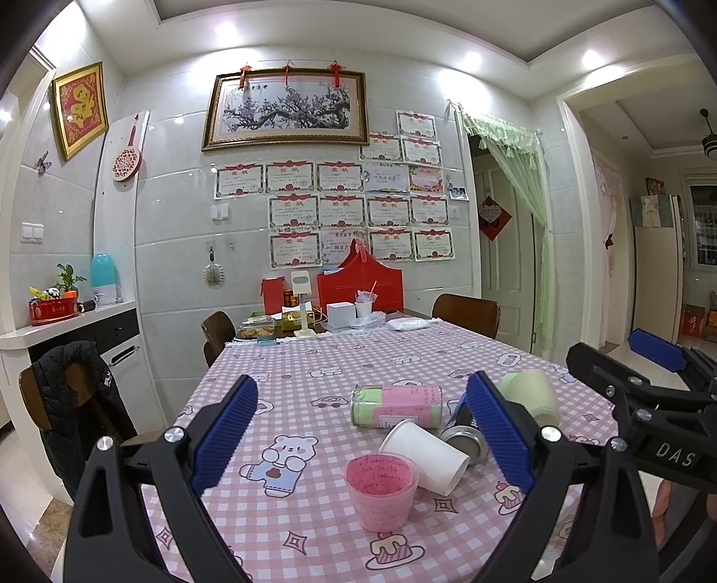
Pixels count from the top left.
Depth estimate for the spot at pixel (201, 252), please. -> Close to 1309 mm.
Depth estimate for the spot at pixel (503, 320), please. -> Close to 2377 mm.
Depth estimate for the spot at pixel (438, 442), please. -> Close to 266 mm.
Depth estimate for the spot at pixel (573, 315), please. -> Close to 1805 mm.
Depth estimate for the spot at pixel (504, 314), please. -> Close to 2365 mm.
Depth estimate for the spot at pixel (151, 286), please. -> Close to 1240 mm.
